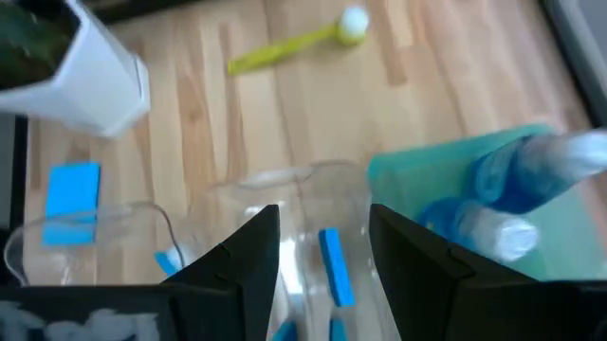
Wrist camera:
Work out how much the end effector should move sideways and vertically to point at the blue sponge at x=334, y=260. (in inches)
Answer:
right by 0.6 in and down by 4.1 in
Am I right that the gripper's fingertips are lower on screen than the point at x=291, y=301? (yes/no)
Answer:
no
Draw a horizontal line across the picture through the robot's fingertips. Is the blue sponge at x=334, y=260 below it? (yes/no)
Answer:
yes
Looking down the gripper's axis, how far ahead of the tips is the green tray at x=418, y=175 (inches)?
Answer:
9.7 in
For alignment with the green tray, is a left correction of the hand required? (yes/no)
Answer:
no
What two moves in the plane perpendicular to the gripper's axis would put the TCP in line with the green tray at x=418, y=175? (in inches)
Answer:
right by 5.0 in and down by 3.2 in
